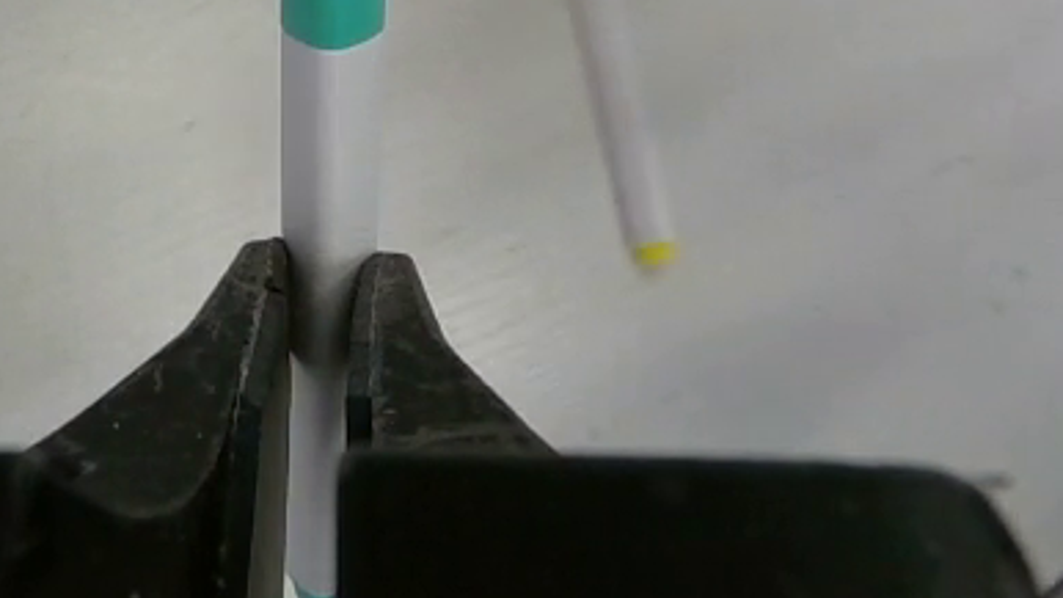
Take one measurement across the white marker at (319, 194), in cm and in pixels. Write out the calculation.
Actual size: about 1.2 cm
Edges: (281, 194), (378, 196)
Size in the image = sqrt((378 - 281)^2 + (196 - 194)^2) = 97 px
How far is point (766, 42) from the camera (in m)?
0.367
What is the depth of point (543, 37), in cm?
33.5
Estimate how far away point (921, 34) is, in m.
0.393
